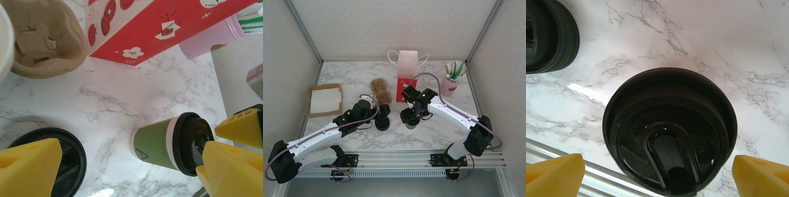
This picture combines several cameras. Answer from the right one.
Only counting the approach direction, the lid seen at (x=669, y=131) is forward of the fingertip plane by 1.0 cm.
